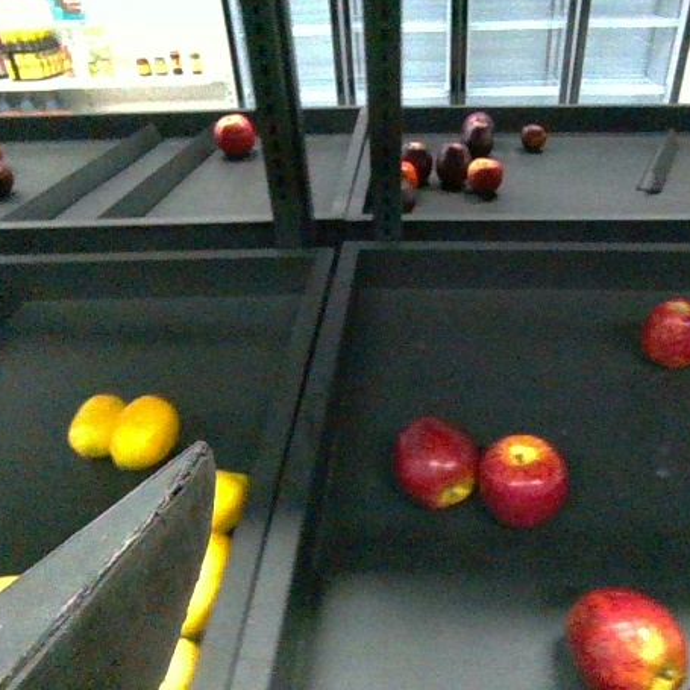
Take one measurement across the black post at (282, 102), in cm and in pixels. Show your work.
Actual span ≈ 5.8 cm
Opposite edges: (255, 106), (299, 100)
Apparent span = √((299 - 255)² + (106 - 100)²) = 44 px
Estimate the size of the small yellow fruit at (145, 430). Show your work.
Actual span ≈ 7.9 cm
Opposite edges: (145, 396), (145, 467)
Apparent span = 467 - 396 = 71 px
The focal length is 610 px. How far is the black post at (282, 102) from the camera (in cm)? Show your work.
Distance = focal length · actual span / apparent span = 610 · 5.8 / 44 = 80.4 cm
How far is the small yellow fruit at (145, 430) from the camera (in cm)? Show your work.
Distance = focal length · actual span / apparent span = 610 · 7.9 / 71 = 67.9 cm
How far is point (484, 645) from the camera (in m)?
0.483
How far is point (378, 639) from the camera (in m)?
0.492
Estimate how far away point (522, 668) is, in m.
0.461
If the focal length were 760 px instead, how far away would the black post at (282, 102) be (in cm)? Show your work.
Distance = focal length · actual span / apparent span = 760 · 5.8 / 44 = 100.2 cm
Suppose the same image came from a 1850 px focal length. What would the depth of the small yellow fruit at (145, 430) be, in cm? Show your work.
Distance = focal length · actual span / apparent span = 1850 · 7.9 / 71 = 205.8 cm
